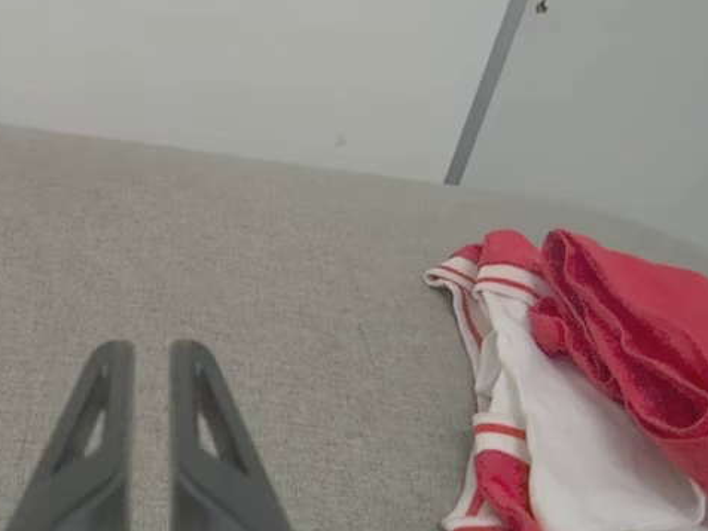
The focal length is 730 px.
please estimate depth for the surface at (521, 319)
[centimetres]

It's 31.6 centimetres away.

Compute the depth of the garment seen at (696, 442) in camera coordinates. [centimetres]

I'd estimate 24.6 centimetres.

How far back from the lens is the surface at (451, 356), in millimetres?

315 millimetres or so.

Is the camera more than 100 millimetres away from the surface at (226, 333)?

Yep

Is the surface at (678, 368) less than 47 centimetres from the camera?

Yep

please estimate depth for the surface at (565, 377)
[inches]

Roughly 11.5 inches from the viewpoint.

